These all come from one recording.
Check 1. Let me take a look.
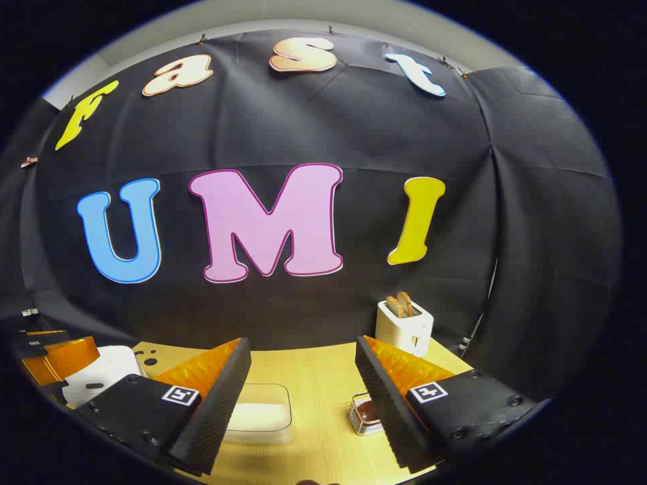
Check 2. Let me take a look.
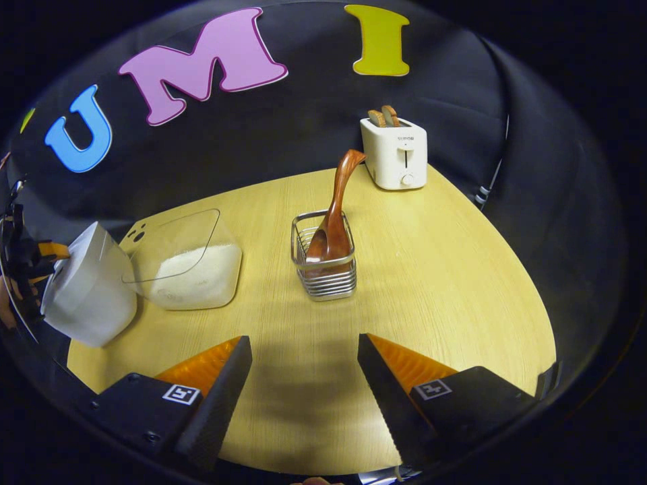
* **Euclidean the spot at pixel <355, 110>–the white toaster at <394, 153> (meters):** 0.202
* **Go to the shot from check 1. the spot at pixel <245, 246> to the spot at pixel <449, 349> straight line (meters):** 0.921
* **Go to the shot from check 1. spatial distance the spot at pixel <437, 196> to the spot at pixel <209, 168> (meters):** 0.645
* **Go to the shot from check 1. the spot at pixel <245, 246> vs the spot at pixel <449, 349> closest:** spot at pixel <245, 246>
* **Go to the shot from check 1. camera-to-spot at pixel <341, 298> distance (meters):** 0.622
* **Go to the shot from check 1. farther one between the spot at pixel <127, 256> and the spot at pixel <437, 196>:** spot at pixel <437, 196>
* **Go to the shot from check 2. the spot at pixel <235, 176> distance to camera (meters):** 0.581
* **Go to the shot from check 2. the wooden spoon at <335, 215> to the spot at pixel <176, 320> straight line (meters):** 0.341
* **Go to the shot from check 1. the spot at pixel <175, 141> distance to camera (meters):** 0.369
